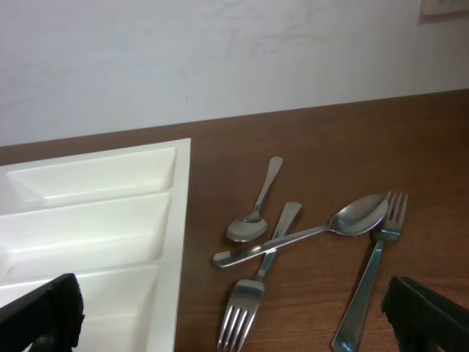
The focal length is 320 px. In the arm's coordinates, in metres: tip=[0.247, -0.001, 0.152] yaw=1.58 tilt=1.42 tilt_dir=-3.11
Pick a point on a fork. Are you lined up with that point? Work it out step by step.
Fork: at (247, 293)
Where the gripper would land if it went straight down: below the image
Gap right in the image ≈ -0.007 m
Gap up in the image ≈ 0.111 m
Image right, in the arm's axes = (cos(yaw), sin(yaw)) = (cos(1.58), sin(1.58)) = (-0.009, 1.000)
Image up, in the arm's axes = (-sin(yaw), cos(yaw)) = (-1.000, -0.009)
Move = gap right × image right + gap up × image up = -0.007 × (-0.009, 1.000) + 0.111 × (-1.000, -0.009) = (-0.111, -0.008) m
New position = tip + move = (0.247, -0.001) + (-0.111, -0.008) = (0.136, -0.009) m
Length of the move = √((-0.111)² + (-0.008)²) = 0.111 m
Lined up (within 0.02 m)? 0.111 ≥ 0.02, so no
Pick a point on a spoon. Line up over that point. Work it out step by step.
Spoon: at (358, 218)
Where the gripper would land if it went straight down: below the image
Gap right in the image ≈ 0.112 m
Gap up in the image ≈ 0.192 m
Image right, in the arm's axes = (cos(yaw), sin(yaw)) = (cos(1.58), sin(1.58)) = (-0.009, 1.000)
Image up, in the arm's axes = (-sin(yaw), cos(yaw)) = (-1.000, -0.009)
Move = gap right × image right + gap up × image up = 0.112 × (-0.009, 1.000) + 0.192 × (-1.000, -0.009) = (-0.193, 0.110) m
New position = tip + move = (0.247, -0.001) + (-0.193, 0.110) = (0.054, 0.109) m
Length of the move = √((-0.193)² + 0.110²) = 0.222 m
Lined up before the move (within 0.02 m)? 0.222 ≥ 0.02, so no
